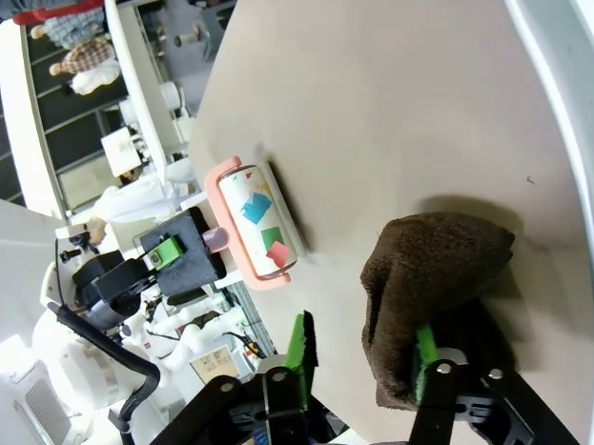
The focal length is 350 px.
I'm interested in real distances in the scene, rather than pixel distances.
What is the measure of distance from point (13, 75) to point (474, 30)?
7426mm

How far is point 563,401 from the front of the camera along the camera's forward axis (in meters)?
0.124

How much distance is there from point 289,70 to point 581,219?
0.210 metres

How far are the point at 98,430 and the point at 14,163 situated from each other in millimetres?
4816

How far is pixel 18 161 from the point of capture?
4.692 metres

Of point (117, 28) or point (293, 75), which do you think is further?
point (117, 28)

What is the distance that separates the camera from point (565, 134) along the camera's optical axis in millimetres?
74

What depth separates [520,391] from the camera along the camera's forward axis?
3.14 inches

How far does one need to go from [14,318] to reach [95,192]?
12.492 feet

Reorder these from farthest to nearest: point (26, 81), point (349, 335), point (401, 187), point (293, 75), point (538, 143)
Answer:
point (26, 81), point (349, 335), point (293, 75), point (401, 187), point (538, 143)

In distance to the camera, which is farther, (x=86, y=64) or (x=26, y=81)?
(x=26, y=81)

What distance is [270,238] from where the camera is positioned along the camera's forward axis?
12.55 inches

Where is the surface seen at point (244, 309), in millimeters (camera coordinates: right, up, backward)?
(-312, -516, -2014)

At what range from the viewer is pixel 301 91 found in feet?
0.782

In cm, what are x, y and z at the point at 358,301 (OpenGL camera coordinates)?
(5.4, -6.9, -29.6)

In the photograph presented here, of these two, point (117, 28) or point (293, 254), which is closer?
point (293, 254)

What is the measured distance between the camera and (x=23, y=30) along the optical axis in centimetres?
443.7

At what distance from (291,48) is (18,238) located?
4.304m

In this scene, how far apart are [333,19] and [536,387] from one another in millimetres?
233

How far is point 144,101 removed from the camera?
134.6 centimetres

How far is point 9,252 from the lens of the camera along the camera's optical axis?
2728 mm

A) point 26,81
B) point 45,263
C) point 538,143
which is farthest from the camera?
point 26,81

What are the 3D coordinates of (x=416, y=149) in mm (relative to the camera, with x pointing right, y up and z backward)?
(60, 37, -167)
